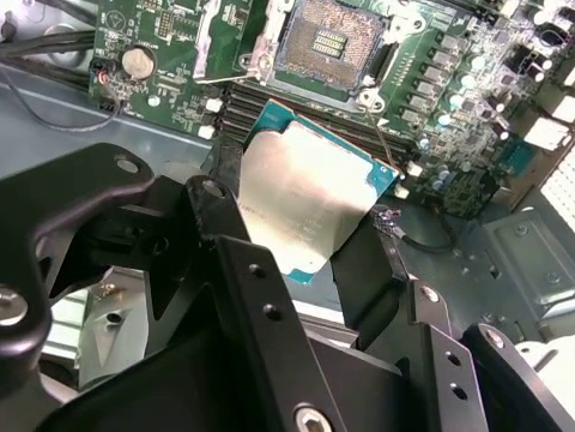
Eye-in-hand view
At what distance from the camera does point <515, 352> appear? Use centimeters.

The camera is 11.2 centimeters from point <515, 352>.

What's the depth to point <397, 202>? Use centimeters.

About 36.7 centimeters.

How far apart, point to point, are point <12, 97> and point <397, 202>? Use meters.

~0.279 meters

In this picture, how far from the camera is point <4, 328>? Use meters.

It's roughly 0.058 meters from the lens.

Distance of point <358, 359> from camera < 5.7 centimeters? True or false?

false

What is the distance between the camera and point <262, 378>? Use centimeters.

6.6 centimeters or so.

